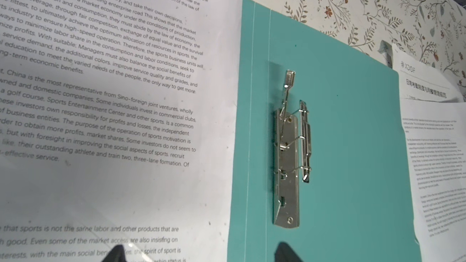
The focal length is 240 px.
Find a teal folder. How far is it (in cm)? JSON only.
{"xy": [353, 241], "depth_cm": 24.3}
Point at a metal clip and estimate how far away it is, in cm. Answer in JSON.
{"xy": [293, 138], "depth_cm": 22.1}
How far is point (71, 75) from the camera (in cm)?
15.9
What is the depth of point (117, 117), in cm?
16.7
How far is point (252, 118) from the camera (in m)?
0.219
